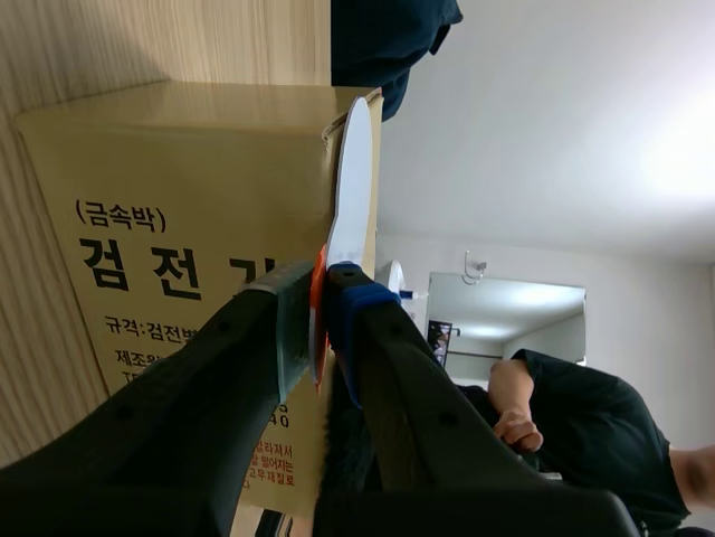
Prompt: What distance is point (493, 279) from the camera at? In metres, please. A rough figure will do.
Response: 2.50 metres

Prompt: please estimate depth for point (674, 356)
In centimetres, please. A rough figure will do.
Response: 225 centimetres

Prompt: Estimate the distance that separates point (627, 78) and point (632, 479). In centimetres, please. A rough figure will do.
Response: 105 centimetres

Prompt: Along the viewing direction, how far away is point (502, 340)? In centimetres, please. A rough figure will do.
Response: 316 centimetres

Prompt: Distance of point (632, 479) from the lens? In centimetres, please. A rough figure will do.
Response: 90 centimetres

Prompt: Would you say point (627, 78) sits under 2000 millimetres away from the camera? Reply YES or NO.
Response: YES

